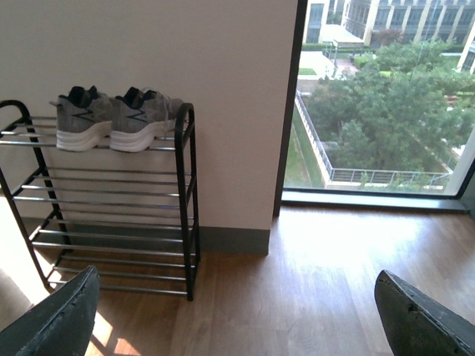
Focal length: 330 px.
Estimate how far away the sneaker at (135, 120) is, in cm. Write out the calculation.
True size ~ 13.0 cm
Edges: (113, 117), (174, 126)
Apparent size = sqrt((174 - 113)**2 + (126 - 117)**2) = 62 px
Depth = focal length * true size / apparent size = 330 * 13.0 / 62 = 69.2 cm
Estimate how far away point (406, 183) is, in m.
1.380
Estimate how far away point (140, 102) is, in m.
0.691
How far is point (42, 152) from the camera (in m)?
0.919
